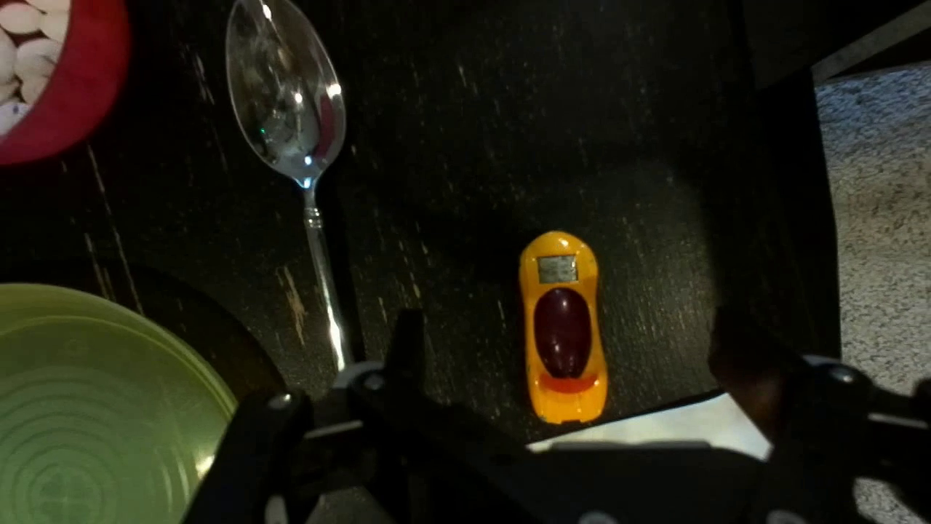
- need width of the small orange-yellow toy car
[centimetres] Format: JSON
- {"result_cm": 2.9}
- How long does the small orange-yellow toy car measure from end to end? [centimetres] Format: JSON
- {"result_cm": 7.3}
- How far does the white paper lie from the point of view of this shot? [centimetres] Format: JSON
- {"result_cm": 21.7}
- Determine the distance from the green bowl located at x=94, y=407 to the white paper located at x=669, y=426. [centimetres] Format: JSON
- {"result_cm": 24.2}
